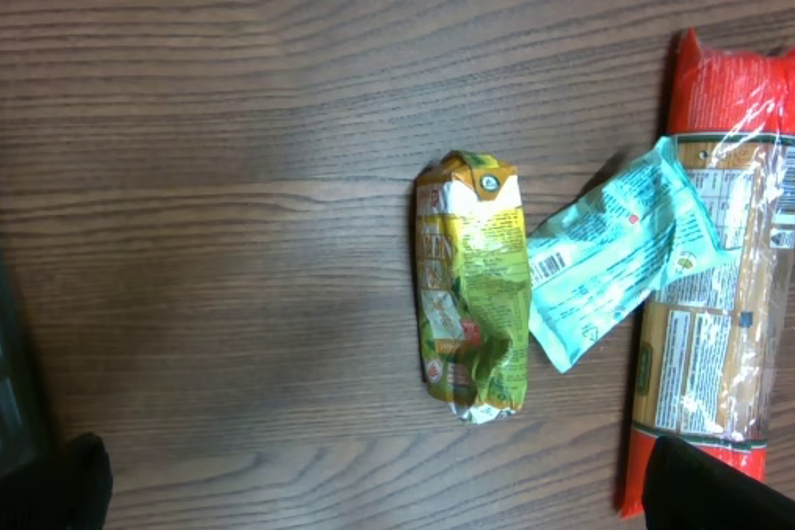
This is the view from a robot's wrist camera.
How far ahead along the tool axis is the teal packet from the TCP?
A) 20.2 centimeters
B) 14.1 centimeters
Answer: A
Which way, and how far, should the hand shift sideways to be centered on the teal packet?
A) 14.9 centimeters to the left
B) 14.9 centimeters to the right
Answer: B
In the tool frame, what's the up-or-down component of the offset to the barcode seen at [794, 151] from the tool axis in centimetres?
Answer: 1.4 centimeters up.
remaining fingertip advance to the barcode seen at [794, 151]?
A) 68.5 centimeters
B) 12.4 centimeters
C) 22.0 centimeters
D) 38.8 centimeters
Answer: C
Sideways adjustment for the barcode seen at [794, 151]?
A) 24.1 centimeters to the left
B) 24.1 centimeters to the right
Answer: B
